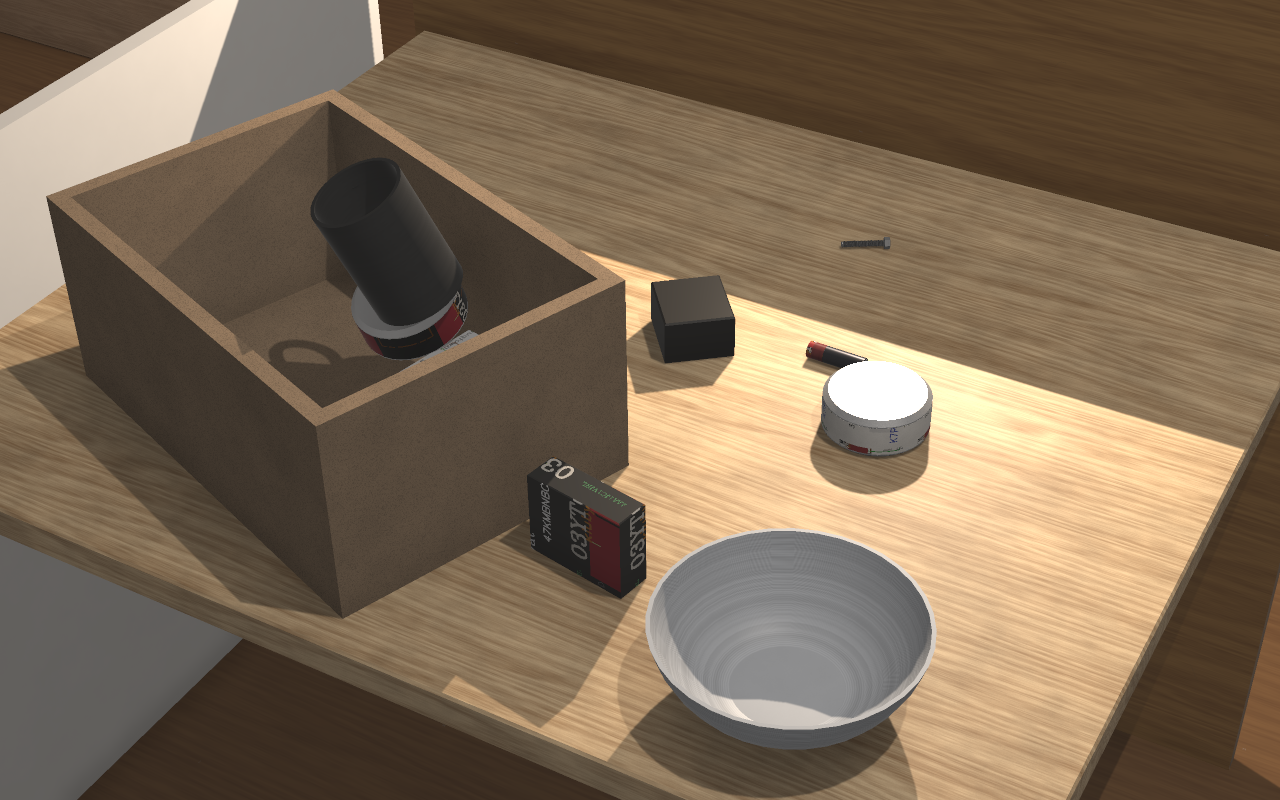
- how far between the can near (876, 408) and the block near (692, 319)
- 0.6 ft.
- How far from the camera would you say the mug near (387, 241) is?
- 4.6 ft.
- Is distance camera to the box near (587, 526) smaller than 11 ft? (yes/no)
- Yes.
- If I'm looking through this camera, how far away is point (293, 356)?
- 5.3 ft.
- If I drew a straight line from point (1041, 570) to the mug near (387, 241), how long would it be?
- 1.7 ft.
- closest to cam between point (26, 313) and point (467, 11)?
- Point (26, 313).
